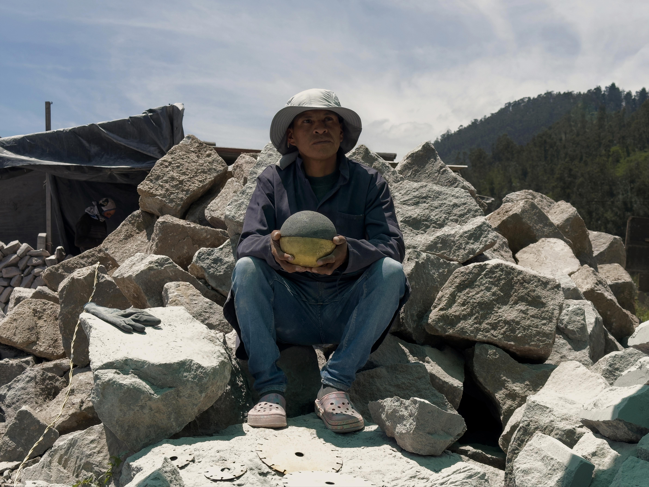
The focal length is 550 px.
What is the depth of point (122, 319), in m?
2.678
